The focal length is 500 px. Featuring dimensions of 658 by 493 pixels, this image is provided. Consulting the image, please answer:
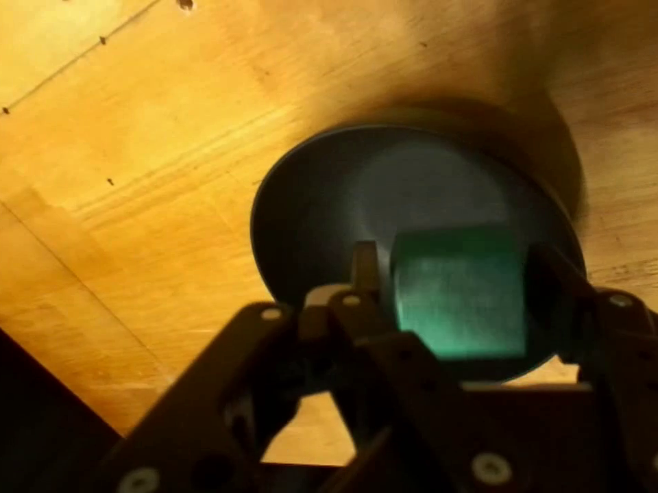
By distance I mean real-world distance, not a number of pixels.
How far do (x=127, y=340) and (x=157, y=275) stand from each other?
5.71 inches

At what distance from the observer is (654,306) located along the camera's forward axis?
308mm

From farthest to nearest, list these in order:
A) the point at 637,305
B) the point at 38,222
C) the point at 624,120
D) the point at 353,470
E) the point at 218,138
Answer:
the point at 38,222 → the point at 218,138 → the point at 624,120 → the point at 637,305 → the point at 353,470

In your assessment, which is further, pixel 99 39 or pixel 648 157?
pixel 99 39

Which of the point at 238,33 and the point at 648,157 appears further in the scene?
the point at 238,33

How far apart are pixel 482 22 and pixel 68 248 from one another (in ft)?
1.47

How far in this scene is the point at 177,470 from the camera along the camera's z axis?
0.252 feet

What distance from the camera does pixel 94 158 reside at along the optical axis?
42.4 cm

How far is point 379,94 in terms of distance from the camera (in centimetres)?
29.5

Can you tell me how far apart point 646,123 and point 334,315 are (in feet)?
0.72

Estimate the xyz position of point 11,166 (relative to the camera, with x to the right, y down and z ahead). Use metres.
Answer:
(-0.281, -0.072, 0.471)

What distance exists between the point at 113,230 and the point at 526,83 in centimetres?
37.7

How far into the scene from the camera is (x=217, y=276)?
0.46m

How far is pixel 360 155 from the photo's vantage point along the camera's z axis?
0.981 feet

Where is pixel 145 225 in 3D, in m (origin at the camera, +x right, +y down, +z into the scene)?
(-0.159, -0.018, 0.454)

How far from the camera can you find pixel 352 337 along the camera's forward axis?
0.353 feet

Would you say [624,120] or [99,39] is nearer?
[624,120]

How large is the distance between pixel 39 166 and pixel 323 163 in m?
0.30

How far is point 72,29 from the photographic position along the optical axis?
0.35 meters

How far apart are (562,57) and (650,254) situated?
0.436ft

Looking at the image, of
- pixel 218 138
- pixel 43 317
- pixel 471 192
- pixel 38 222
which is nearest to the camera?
pixel 471 192

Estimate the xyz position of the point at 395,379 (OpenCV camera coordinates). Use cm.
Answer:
(1.2, 2.3, 8.7)

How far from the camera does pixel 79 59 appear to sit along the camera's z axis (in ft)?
1.20
